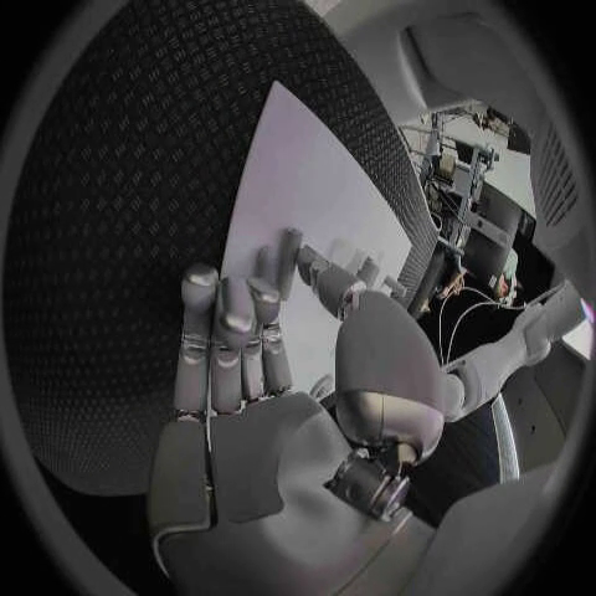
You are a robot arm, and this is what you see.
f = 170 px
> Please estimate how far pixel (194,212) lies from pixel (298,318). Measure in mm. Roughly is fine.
About 141mm.
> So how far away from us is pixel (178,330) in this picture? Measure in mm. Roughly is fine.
About 121mm.
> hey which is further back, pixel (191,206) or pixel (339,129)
Pixel (339,129).
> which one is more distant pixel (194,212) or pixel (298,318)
Pixel (298,318).
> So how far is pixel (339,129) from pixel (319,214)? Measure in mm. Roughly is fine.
About 67mm.
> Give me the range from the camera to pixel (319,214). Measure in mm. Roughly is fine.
About 147mm.
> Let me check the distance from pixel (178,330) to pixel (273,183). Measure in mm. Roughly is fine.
About 123mm.
